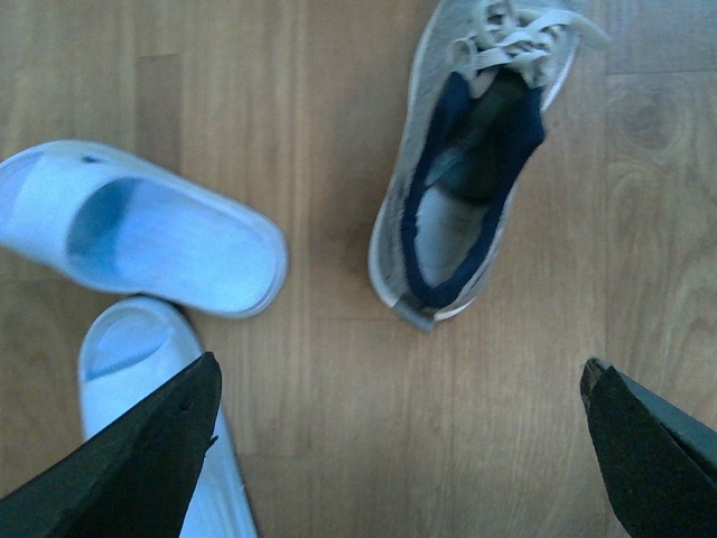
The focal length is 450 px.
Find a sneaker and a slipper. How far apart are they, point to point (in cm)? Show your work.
Sneaker: pixel (494, 58), depth ≈ 22.1 cm
Slipper: pixel (140, 243), depth ≈ 33.3 cm
Offset in the image plane ≈ 24.5 cm
Depth offset = 33.3 - 22.1 = 11.2 cm
Total distance = √(offset in the image plane² + depth offset²) = √(24.5² + 11.2²) = 26.9 cm
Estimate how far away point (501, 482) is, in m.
0.324
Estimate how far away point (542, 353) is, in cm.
32.0
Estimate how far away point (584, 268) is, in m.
0.316
